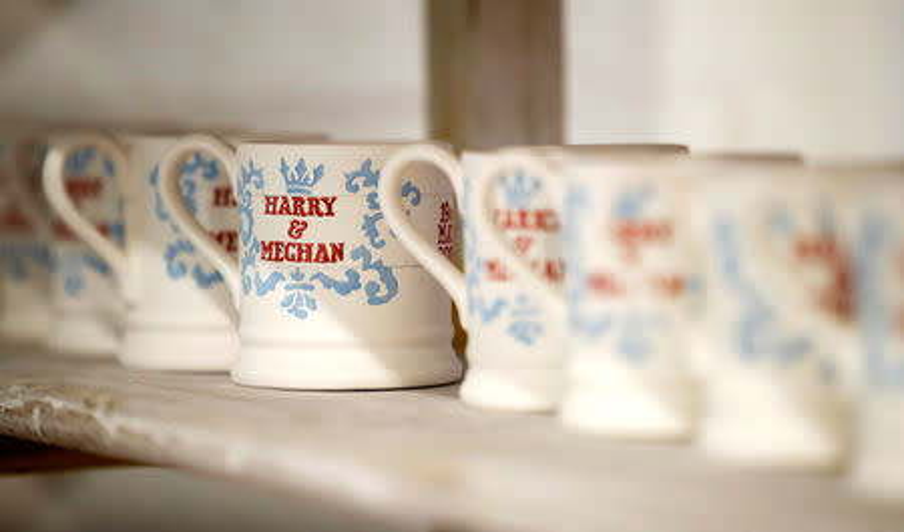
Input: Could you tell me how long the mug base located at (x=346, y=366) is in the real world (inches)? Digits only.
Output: 3.3
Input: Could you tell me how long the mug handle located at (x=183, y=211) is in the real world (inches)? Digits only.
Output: 2.7
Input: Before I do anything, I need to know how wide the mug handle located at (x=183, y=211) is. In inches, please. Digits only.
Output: 1.1
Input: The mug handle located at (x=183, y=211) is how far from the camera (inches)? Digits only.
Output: 33.4
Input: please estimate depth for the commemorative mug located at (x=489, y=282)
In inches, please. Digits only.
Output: 29.8
